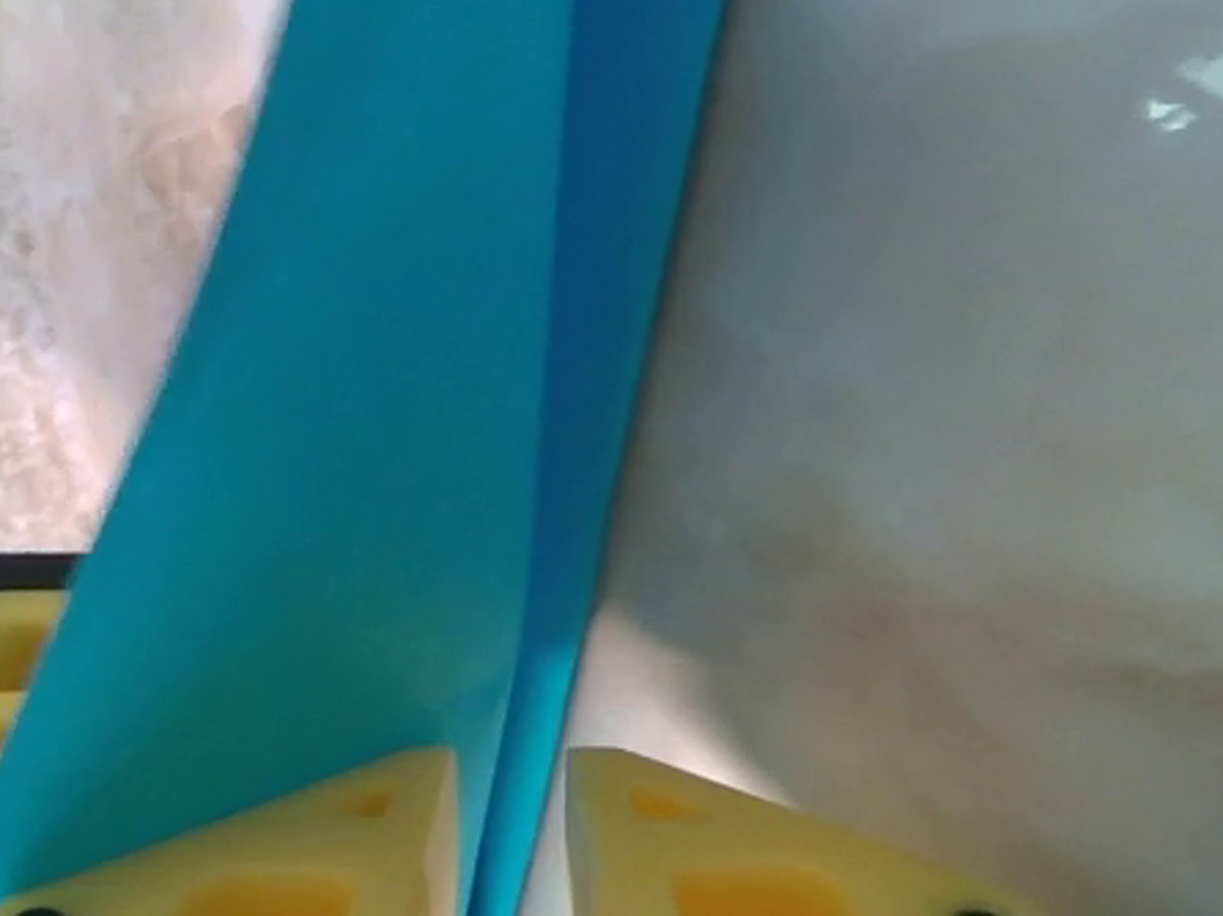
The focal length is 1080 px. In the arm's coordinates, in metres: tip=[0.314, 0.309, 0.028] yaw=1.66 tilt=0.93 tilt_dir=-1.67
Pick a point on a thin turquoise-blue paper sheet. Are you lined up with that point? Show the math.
Thin turquoise-blue paper sheet: pixel (338, 571)
Where the gripper would land if lowered straight down: (663, 721)
Gap right in the image: about -0.002 m
Gap up in the image: about 0.026 m
Image right, in the arm's axes = (cos(yaw), sin(yaw)) = (cos(1.66), sin(1.66)) = (-0.089, 0.996)
Image up, in the arm's axes = (-sin(yaw), cos(yaw)) = (-0.996, -0.089)
Move = gap right * image right + gap up * image up = -0.002 * (-0.089, 0.996) + 0.026 * (-0.996, -0.089) = (-0.026, -0.004) m
Goal = tip + move = (0.314, 0.309) + (-0.026, -0.004) = (0.288, 0.305) m
Length of the move = sqrt((-0.026)^2 + (-0.004)^2) = 0.026 m
Lined up (within 0.02 m)? 0.026 >= 0.02, so no
